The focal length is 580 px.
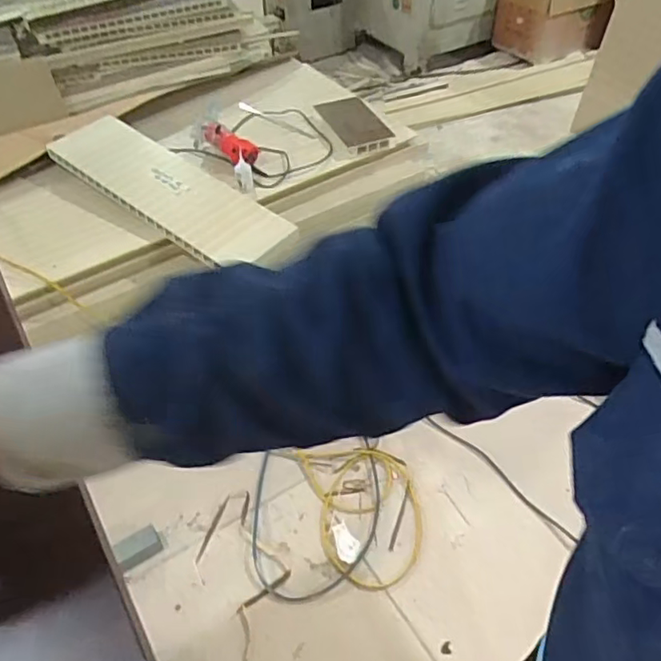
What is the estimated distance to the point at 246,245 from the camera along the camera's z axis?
1.47m

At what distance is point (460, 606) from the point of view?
1.25m

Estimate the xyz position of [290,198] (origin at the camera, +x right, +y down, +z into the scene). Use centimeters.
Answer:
(-11.6, -38.2, 167.3)

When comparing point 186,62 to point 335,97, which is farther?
point 186,62

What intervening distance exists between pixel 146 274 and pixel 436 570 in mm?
997

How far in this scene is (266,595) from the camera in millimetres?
1257

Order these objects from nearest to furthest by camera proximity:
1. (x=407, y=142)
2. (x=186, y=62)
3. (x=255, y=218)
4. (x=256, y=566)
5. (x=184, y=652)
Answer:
(x=184, y=652), (x=256, y=566), (x=255, y=218), (x=407, y=142), (x=186, y=62)

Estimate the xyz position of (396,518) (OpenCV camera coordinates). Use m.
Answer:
(0.155, 0.441, 1.366)

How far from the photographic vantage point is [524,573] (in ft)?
4.28

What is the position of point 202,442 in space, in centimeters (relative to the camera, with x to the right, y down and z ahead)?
(-7.1, 6.2, 31.9)

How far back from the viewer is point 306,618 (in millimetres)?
1226

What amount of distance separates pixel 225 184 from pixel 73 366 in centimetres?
139.1

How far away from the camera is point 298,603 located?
1.25 metres

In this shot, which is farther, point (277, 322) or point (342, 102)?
point (342, 102)

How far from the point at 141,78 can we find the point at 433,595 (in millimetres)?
2118

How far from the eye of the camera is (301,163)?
1.72 meters

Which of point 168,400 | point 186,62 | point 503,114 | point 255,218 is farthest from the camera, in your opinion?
point 503,114

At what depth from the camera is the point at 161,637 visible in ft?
3.86

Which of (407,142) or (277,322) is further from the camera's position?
(407,142)

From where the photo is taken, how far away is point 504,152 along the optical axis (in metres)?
2.36

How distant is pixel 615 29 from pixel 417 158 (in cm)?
90.1

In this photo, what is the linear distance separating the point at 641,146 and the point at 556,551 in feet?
4.34
